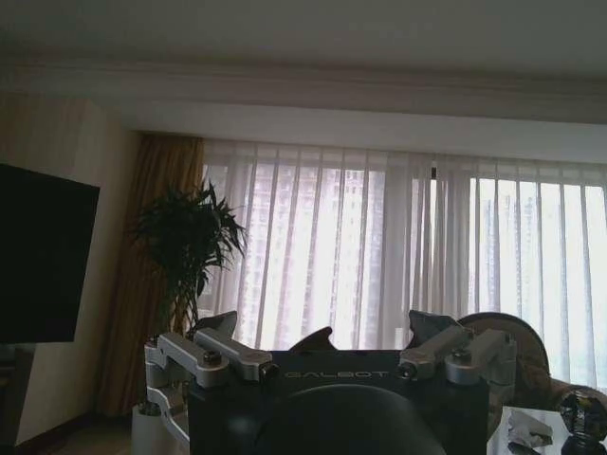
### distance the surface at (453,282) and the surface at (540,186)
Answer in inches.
Roughly 33.8 in

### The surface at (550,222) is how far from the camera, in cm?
Roughly 237.3 cm

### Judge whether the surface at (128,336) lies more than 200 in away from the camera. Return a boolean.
False

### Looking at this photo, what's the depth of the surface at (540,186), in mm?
Roughly 2401 mm

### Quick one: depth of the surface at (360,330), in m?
Roughly 2.307 m

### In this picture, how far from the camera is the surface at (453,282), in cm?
Roughly 231.4 cm

